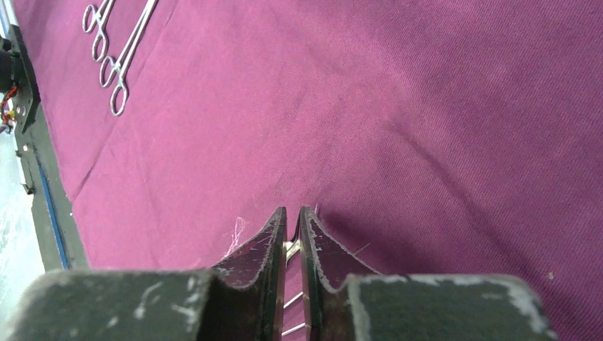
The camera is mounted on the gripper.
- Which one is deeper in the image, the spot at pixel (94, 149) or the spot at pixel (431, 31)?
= spot at pixel (94, 149)
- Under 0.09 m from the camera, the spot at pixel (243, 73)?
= No.
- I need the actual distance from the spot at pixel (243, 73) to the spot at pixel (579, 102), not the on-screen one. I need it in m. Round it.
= 0.16
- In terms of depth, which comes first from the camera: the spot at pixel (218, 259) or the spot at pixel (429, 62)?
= spot at pixel (429, 62)
